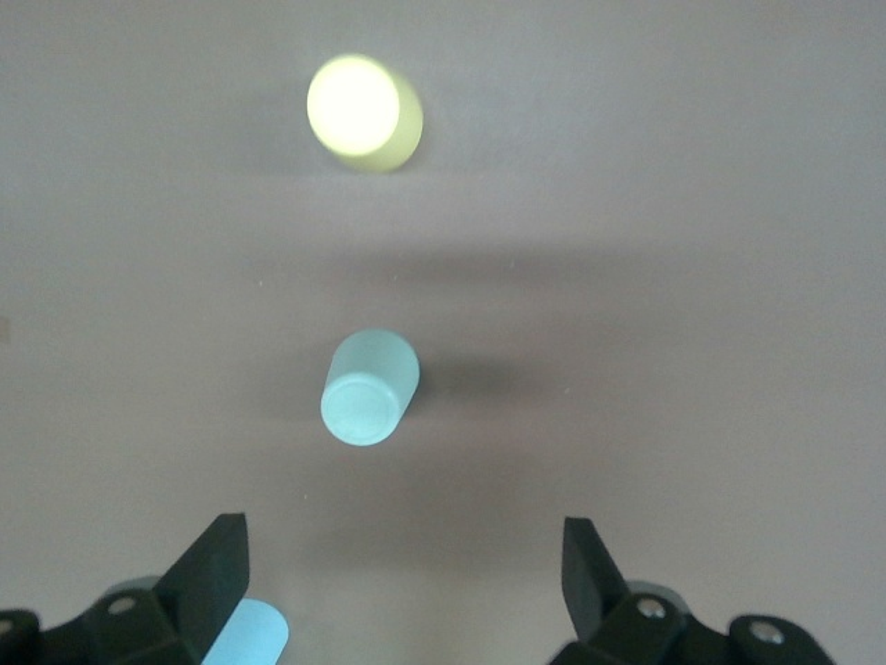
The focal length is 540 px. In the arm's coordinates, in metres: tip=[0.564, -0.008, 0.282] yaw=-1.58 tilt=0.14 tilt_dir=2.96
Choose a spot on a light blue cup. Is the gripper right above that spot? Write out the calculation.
Light blue cup: at (374, 370)
Spot straight below the gripper: (437, 318)
Gap right in the image ≈ -0.044 m
Gap up in the image ≈ -0.021 m
Image right, in the arm's axes = (cos(yaw), sin(yaw)) = (cos(-1.58), sin(-1.58)) = (-0.009, -1.000)
Image up, in the arm's axes = (-sin(yaw), cos(yaw)) = (1.000, -0.009)
Move = gap right × image right + gap up × image up = -0.044 × (-0.009, -1.000) + (-0.021) × (1.000, -0.009) = (-0.021, 0.044) m
Target = tip + move = (0.564, -0.008) + (-0.021, 0.044) = (0.543, 0.036) m
Length of the move = √((-0.021)² + 0.044²) = 0.049 m
Lined up (within 0.02 m)? 0.049 ≥ 0.02, so no
